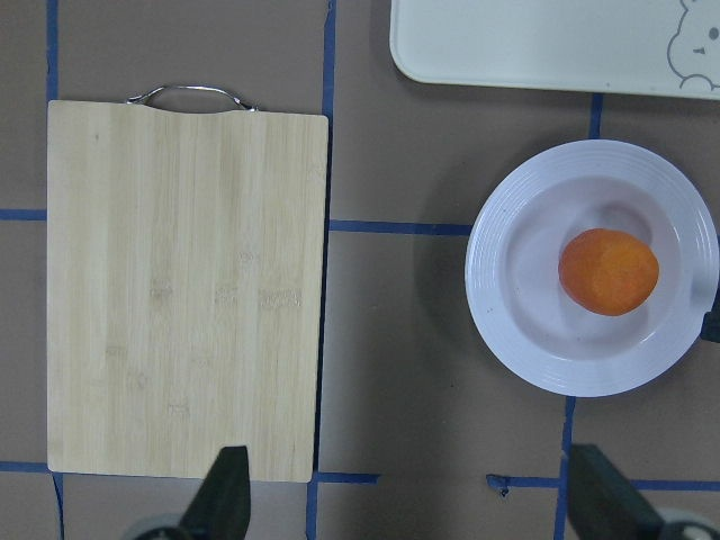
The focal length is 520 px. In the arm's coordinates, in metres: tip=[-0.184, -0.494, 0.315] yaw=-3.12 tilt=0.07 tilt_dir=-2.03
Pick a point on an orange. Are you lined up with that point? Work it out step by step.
Orange: pixel (609, 269)
Spot straight below the gripper: (368, 316)
Offset right in the image ≈ 0.187 m
Offset up in the image ≈ 0.042 m
Image right, in the arm's axes = (cos(yaw), sin(yaw)) = (cos(-3.12), sin(-3.12)) = (-1.000, -0.022)
Image up, in the arm's axes = (-sin(yaw), cos(yaw)) = (0.022, -1.000)
Move = offset right * image right + offset up * image up = 0.187 * (-1.000, -0.022) + 0.042 * (0.022, -1.000) = (-0.186, -0.046) m
Goal = tip + move = (-0.184, -0.494) + (-0.186, -0.046) = (-0.370, -0.540) m
Length of the move = sqrt((-0.186)^2 + (-0.046)^2) = 0.192 m
Lined up (within 0.02 m)? 0.192 >= 0.02, so no
